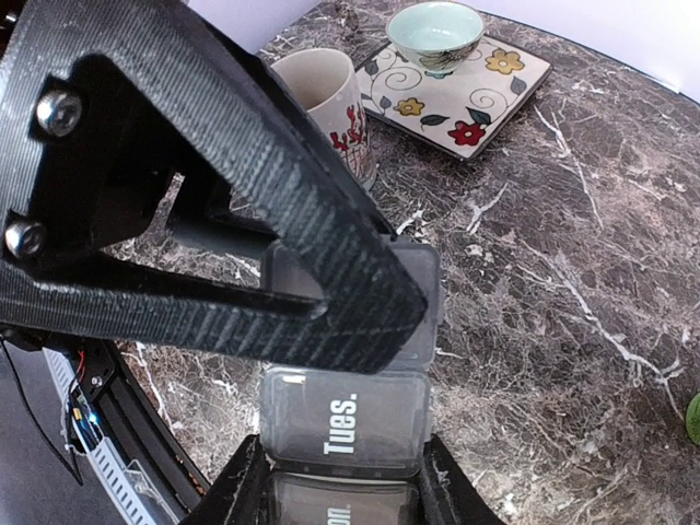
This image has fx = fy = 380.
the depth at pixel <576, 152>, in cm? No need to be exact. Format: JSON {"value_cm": 33}
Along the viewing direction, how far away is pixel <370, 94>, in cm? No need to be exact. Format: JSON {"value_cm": 43}
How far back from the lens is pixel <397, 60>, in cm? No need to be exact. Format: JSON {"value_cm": 45}
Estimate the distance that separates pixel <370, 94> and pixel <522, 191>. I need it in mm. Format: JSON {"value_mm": 219}
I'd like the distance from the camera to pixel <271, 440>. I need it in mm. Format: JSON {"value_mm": 83}
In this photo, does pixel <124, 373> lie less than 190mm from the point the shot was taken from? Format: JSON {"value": false}
